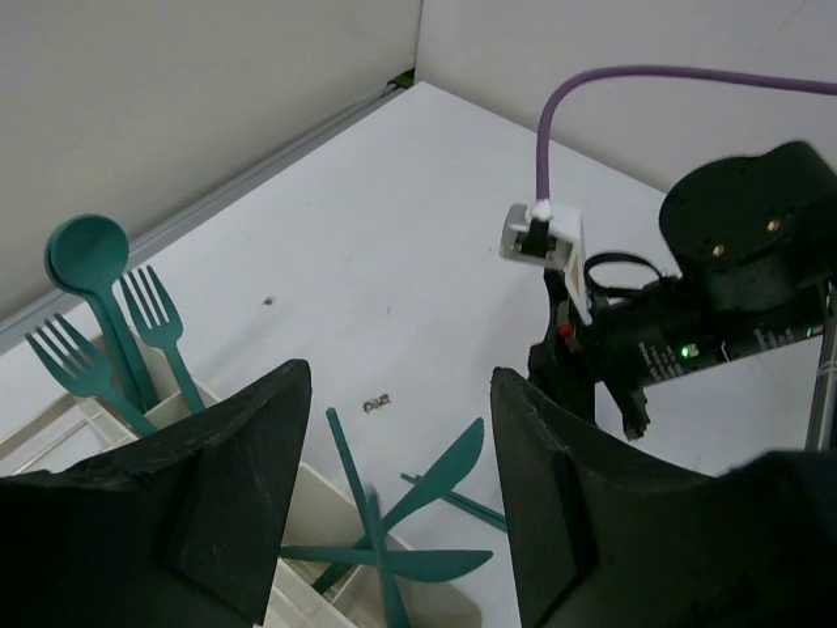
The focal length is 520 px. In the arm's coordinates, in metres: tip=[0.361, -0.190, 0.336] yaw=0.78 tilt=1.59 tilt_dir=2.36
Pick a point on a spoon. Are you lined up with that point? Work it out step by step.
Spoon: pixel (85, 255)
Spot straight below the gripper: (378, 528)
Gap right in the picture ~ -0.175 m
Gap up in the picture ~ 0.126 m
Picture right, in the arm's axes = (cos(yaw), sin(yaw)) = (cos(0.78), sin(0.78)) = (0.711, 0.703)
Picture up, in the arm's axes = (-sin(yaw), cos(yaw)) = (-0.703, 0.711)
Move = gap right * picture right + gap up * picture up = -0.175 * (0.711, 0.703) + 0.126 * (-0.703, 0.711) = (-0.213, -0.033) m
New position = tip + move = (0.361, -0.190) + (-0.213, -0.033) = (0.148, -0.223) m
Length of the move = sqrt((-0.213)**2 + (-0.033)**2) = 0.216 m
Lined up (within 0.02 m)? 0.216 >= 0.02, so no
